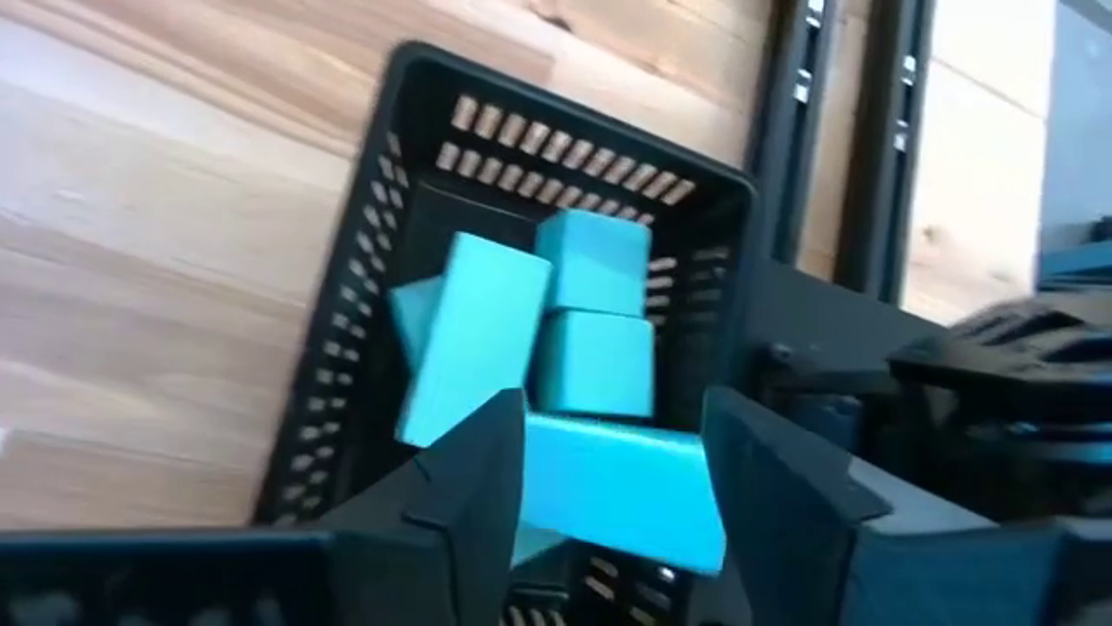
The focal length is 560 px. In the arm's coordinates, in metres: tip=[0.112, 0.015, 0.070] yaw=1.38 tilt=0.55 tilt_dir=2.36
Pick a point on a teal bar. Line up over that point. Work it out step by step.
Teal bar: pixel (619, 487)
Going straight down, the gripper lands at: (549, 397)
Offset right in the picture: about 0.012 m
Offset up in the picture: about -0.021 m
Picture right, in the arm's axes = (cos(yaw), sin(yaw)) = (cos(1.38), sin(1.38)) = (0.190, 0.982)
Picture up, in the arm's axes = (-sin(yaw), cos(yaw)) = (-0.982, 0.190)
Move = offset right * picture right + offset up * picture up = 0.012 * (0.190, 0.982) + (-0.021) * (-0.982, 0.190) = (0.023, 0.008) m
Goal = tip + move = (0.112, 0.015) + (0.023, 0.008) = (0.135, 0.023) m
Length of the move = sqrt(0.023^2 + 0.008^2) = 0.024 m
Lined up before the move (within 0.02 m)? 0.024 >= 0.02, so no
